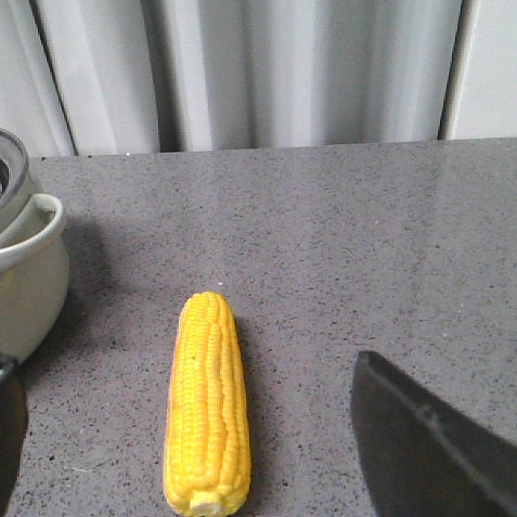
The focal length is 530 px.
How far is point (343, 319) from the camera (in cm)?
41.2
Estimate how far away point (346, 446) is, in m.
0.328
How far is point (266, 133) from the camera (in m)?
0.669
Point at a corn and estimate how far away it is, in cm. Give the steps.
Location: (207, 435)
Endpoints: (168, 404), (245, 404)
Apparent span = 245 - 168 = 77 px
Actual span ≈ 4.6 cm
Depth = focal length × actual span / apparent span = 530 × 4.6 / 77 = 31.7 cm
